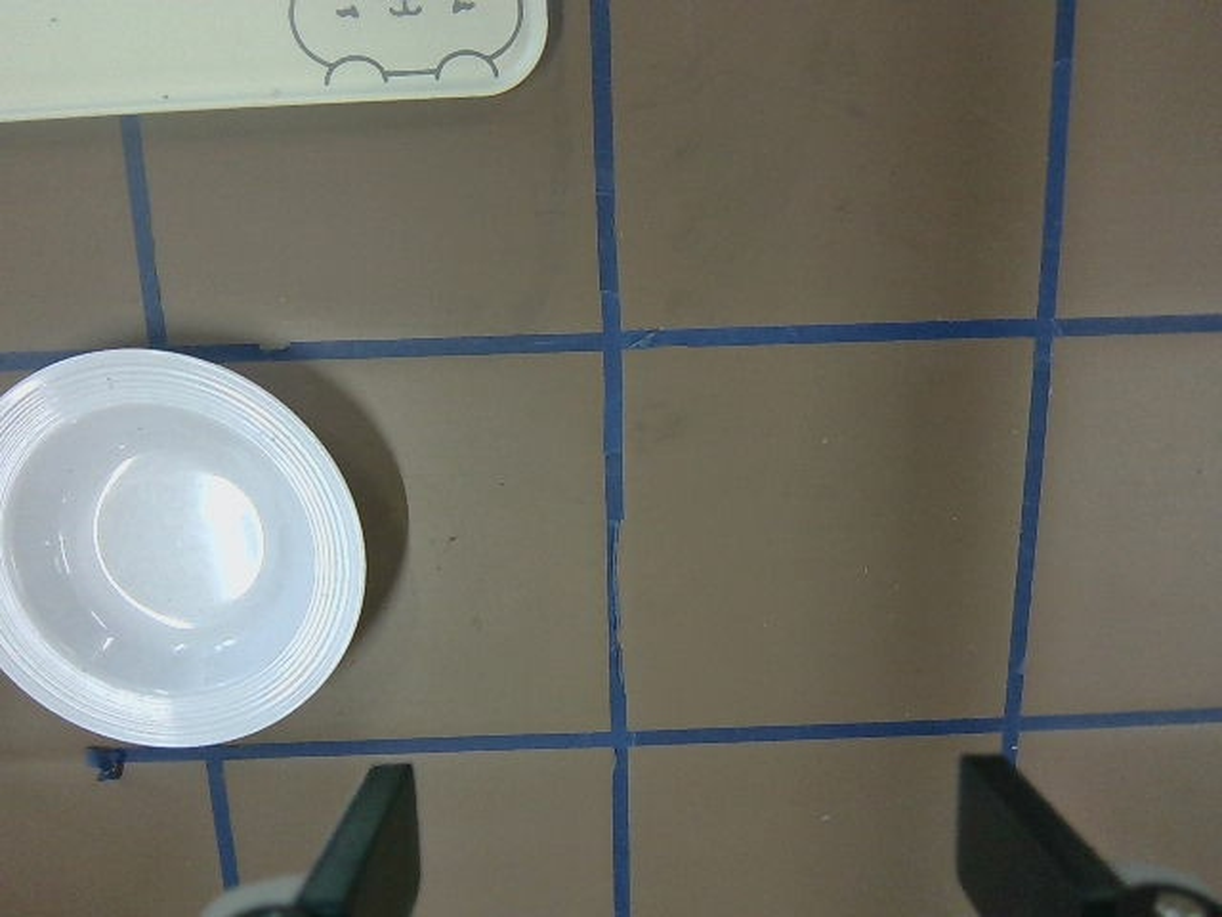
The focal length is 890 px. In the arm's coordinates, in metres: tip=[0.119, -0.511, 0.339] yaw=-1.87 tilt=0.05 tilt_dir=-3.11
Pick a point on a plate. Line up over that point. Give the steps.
Plate: at (184, 549)
Spot straight below the gripper: (628, 466)
Offset right in the picture ~ -0.250 m
Offset up in the picture ~ -0.041 m
Picture right, in the arm's axes = (cos(yaw), sin(yaw)) = (cos(-1.87), sin(-1.87)) = (-0.295, -0.956)
Picture up, in the arm's axes = (-sin(yaw), cos(yaw)) = (0.956, -0.295)
Move = offset right * picture right + offset up * picture up = -0.250 * (-0.295, -0.956) + (-0.041) * (0.956, -0.295) = (0.035, 0.251) m
Target = tip + move = (0.119, -0.511) + (0.035, 0.251) = (0.154, -0.260) m
Distance to move = sqrt(0.035**2 + 0.251**2) = 0.253 m
Lined up to begin with (within 0.02 m)? 0.253 >= 0.02, so no
